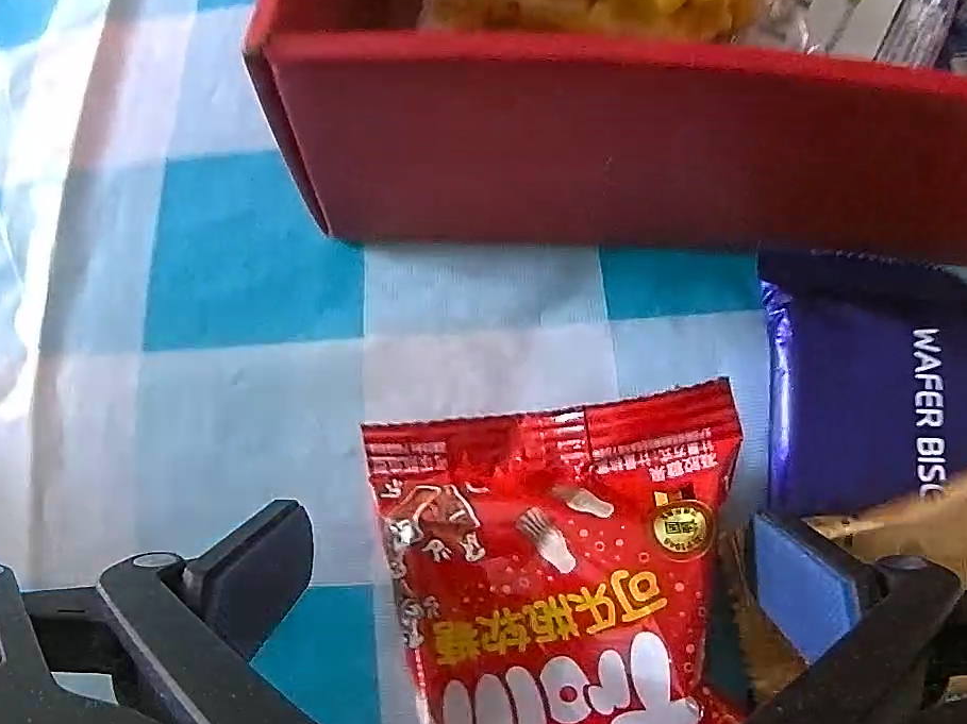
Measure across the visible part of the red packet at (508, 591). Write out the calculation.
Actual span ≈ 5.9 cm
Edge pixels: (398, 606), (711, 565)
Apparent span = sqrt((711 - 398)^2 + (606 - 565)^2) = 316 px
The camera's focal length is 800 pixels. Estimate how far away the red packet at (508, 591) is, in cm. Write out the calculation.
Distance = focal length * actual span / apparent span = 800 * 5.9 / 316 = 14.9 cm
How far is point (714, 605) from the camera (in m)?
0.155
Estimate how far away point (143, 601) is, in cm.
8.6
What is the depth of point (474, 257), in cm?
18.8
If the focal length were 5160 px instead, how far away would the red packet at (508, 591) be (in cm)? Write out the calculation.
Distance = focal length * actual span / apparent span = 5160 * 5.9 / 316 = 96.3 cm
